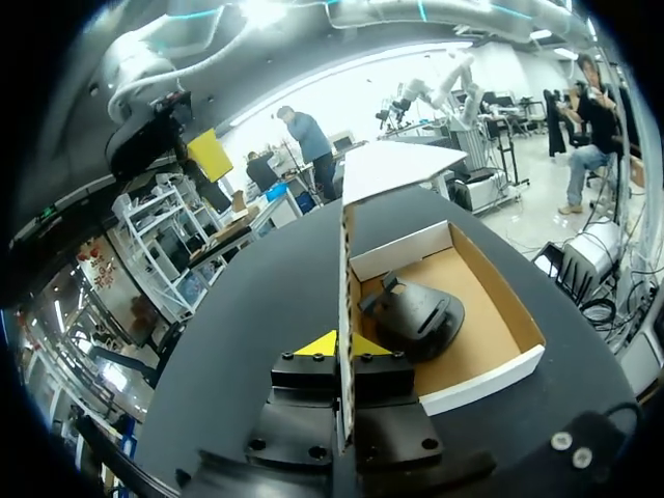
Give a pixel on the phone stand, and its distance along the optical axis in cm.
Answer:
(416, 314), 19.6 cm

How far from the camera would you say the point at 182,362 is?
1.106ft

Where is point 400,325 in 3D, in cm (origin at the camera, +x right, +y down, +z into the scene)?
(5.6, 6.5, 19.5)

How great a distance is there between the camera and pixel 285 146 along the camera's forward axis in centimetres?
390.6

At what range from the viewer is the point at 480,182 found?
133.2 centimetres

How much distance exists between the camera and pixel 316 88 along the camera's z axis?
11.147 ft

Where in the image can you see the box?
[487, 375]

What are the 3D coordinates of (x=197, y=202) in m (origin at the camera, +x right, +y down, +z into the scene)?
(-2.455, -0.921, 3.069)

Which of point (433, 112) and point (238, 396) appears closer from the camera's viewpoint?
point (238, 396)

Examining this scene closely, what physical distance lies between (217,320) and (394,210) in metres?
0.468

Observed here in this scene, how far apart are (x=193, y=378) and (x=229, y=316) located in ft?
0.522

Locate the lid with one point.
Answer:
(400, 165)

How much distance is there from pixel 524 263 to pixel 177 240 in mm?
3450

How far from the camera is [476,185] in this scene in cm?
133.2

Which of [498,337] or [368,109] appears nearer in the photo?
[498,337]

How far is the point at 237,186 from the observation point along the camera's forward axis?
13.251 feet

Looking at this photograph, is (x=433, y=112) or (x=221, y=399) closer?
(x=221, y=399)

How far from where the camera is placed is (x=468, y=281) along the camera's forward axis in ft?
0.711

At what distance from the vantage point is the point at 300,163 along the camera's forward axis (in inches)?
163.00

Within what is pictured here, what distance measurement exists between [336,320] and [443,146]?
1.172 m
